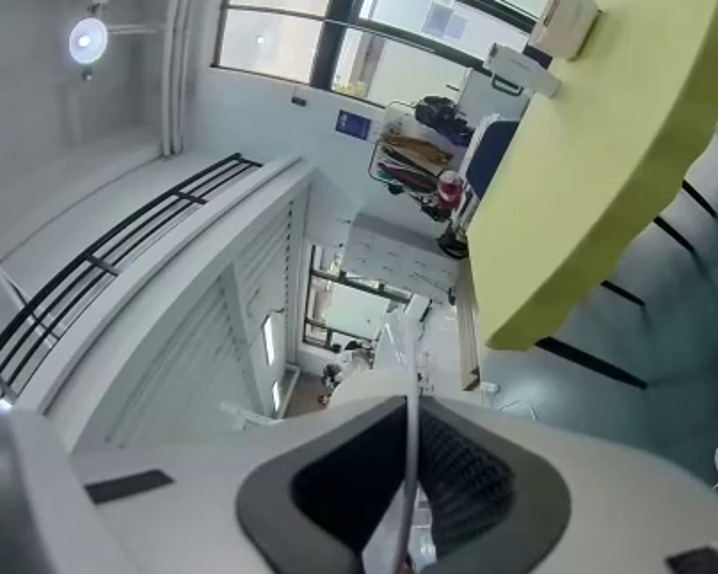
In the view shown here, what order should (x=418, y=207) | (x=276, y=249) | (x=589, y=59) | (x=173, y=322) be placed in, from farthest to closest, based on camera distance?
(x=276, y=249) → (x=418, y=207) → (x=173, y=322) → (x=589, y=59)

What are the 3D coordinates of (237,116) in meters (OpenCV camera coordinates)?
(-1.936, -2.507, 3.586)

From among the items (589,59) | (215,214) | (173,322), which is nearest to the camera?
(589,59)

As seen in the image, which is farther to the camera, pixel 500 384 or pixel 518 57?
pixel 500 384

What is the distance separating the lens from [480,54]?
2465mm

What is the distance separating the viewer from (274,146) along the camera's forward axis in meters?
3.765

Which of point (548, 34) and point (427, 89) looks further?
point (427, 89)

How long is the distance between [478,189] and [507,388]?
1.342 metres

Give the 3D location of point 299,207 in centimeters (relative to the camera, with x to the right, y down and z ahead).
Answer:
(-97.7, -126.4, 424.7)

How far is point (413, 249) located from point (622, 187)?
361.8 centimetres

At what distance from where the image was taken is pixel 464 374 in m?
2.563

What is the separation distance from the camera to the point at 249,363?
4.073 m

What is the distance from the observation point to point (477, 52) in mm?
2466

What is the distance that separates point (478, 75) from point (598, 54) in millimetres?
2752

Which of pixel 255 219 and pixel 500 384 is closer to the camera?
pixel 500 384

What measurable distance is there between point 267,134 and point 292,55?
1.177 meters

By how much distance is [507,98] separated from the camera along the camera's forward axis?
2358mm

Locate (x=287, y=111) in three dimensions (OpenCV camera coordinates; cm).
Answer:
(-110.3, -243.8, 339.7)

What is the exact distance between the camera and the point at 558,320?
531 mm

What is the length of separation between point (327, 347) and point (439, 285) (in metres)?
3.783

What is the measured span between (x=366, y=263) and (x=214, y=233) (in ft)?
7.747

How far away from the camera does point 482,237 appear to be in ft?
3.006

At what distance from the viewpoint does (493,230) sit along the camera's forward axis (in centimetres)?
83.2
